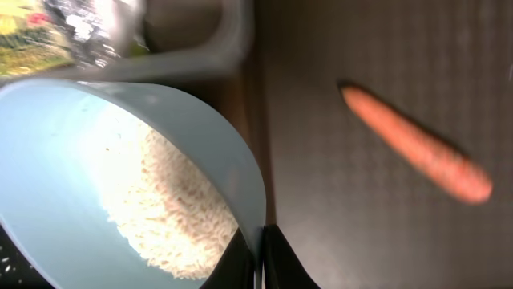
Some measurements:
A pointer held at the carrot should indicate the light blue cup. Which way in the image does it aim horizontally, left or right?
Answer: left
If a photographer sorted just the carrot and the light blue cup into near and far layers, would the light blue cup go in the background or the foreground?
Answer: the foreground
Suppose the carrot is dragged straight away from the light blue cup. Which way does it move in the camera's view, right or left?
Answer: right
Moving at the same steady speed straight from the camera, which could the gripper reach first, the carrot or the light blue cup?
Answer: the light blue cup
